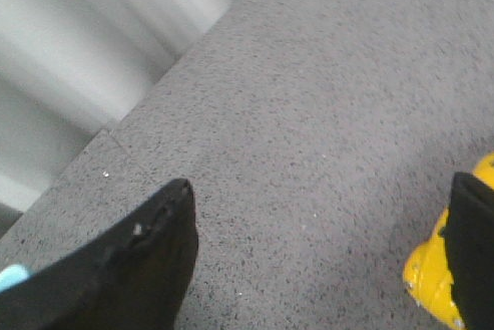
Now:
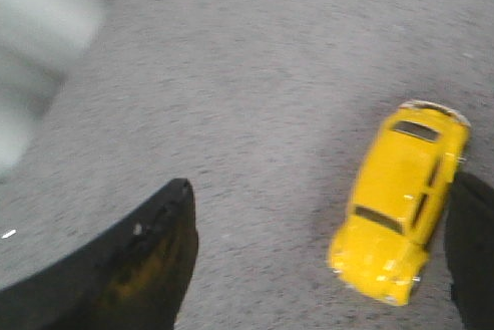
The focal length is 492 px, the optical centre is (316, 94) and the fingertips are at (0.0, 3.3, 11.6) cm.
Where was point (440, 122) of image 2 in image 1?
out of view
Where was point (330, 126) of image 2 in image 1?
[423, 152]
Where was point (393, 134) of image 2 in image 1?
[492, 171]
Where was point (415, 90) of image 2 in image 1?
out of view
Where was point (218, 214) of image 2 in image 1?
[300, 205]
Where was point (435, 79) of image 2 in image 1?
out of view
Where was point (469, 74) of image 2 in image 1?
out of view
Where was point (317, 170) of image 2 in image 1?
[403, 188]
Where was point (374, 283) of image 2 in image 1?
[444, 306]
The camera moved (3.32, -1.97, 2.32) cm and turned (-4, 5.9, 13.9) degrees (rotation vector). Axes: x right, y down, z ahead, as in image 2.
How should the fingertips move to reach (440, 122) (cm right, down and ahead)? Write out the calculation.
Match in image 1: out of view, so can't triangulate
Depth by eye ~ 25.2 cm
Right of the camera = (x - centre x) * depth / focal length = (440 - 316) * 25.2 / 492 = 6.4 cm
Down from the camera = (y - centre y) * depth / focal length = (122 - 94) * 25.2 / 492 = 1.4 cm
From the fingertips = (right, down, depth) - fingertips = (6.4, 1.4, 25.2) - (0.0, 3.3, 11.6) = (6.4, -1.9, 13.6) cm
Between the fingers? no
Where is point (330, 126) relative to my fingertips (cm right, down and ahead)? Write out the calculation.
Match in image 1: (423, 152)
Lens distortion: small
With the camera's turn undone = (423, 152) rotated by (4, -5.9, -13.9) degrees = (377, 96)
Disparity in x = 377 - 330 = 47 px
Pixels from centre = 377 - 316 = 61 px
Depth = (focal length * move right - pixels from centre * move ahead) / disparity = (492 * 3.32 - 61 * 2.32) / 47 = (1633.44 - 141.52) / 47 = 1491.92 / 47 = 31.7 cm
Right of the camera = (x - centre x) * depth / focal length = (330 - 316) * 31.7 / 492 = 0.9 cm
Down from the camera = (y - centre y) * depth / focal length = (126 - 94) * 31.7 / 492 = 2.1 cm
From the fingertips = (right, down, depth) - fingertips = (0.9, 2.1, 31.7) - (0.0, 3.3, 11.6) = (0.9, -1.2, 20.1) cm
Between the fingers? no
